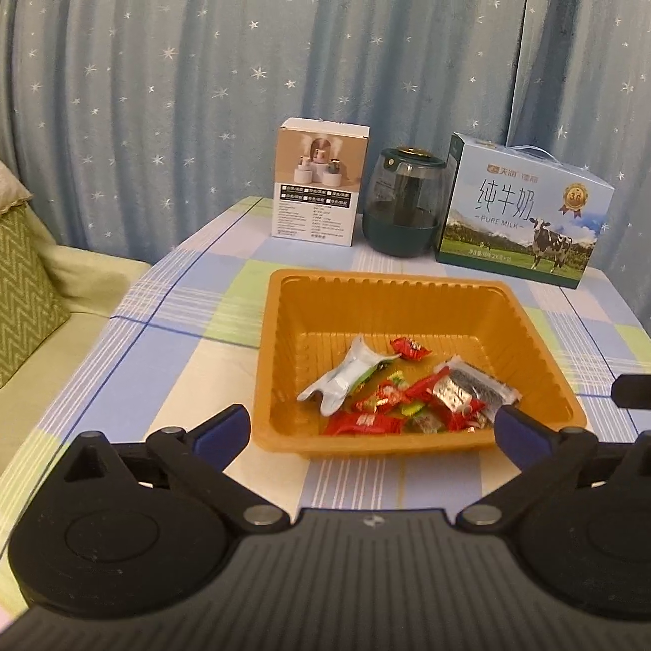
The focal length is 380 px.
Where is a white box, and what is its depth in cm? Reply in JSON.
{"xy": [316, 183], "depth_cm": 54.1}
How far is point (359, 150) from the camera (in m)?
0.51
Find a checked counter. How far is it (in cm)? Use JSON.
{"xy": [183, 346], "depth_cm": 36.4}
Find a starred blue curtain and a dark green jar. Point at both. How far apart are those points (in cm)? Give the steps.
Starred blue curtain: at (183, 100), depth ≈ 65.6 cm
Dark green jar: at (404, 203), depth ≈ 54.6 cm
Difference in the image plane ≈ 56.5 cm
Depth difference = 65.6 - 54.6 = 11.0 cm
Total distance = √(difference in the image plane² + depth difference²) = √(56.5² + 11.0²) = 57.6 cm
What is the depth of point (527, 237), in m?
0.57
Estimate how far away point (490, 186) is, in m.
0.53
